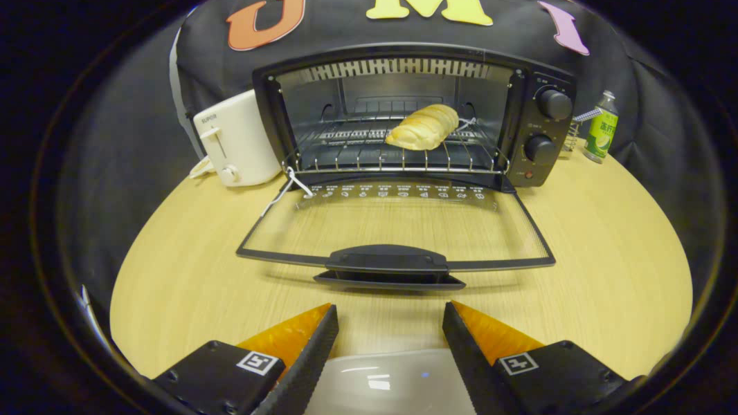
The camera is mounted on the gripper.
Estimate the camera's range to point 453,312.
11.6 centimetres
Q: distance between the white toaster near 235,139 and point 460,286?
31.2 centimetres
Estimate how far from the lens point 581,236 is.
16.7 centimetres
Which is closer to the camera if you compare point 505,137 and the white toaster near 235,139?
point 505,137
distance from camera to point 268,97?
18.5 centimetres
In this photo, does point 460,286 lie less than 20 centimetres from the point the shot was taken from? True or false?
true
